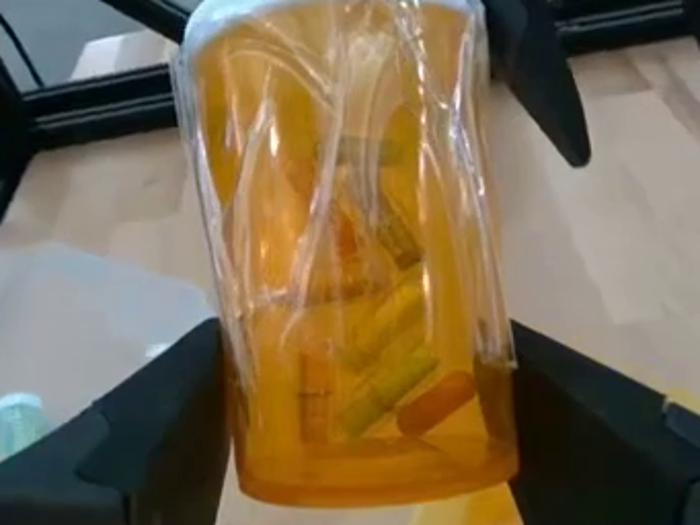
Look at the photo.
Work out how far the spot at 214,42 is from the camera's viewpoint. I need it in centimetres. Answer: 9.1
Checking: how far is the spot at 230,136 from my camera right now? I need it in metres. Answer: 0.090
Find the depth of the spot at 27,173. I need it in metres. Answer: 0.502
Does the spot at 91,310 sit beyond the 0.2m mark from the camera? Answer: yes
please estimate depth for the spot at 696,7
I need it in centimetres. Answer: 20.8
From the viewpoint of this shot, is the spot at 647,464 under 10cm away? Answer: yes
